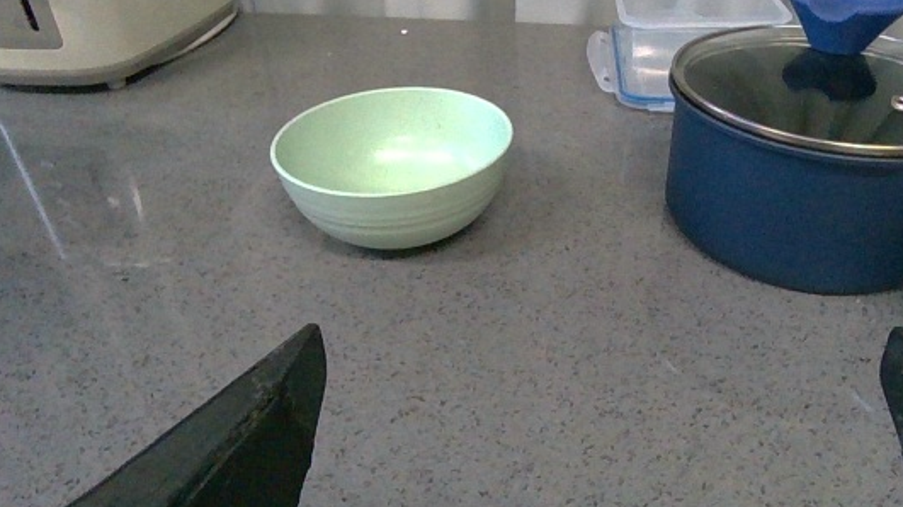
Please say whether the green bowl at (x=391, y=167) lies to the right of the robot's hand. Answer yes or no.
No

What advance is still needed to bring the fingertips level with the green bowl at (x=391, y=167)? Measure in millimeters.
Roughly 301 mm ahead of the tips.

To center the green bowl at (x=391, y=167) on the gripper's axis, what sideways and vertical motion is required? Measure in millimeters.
Go 99 mm to the left and 130 mm down.

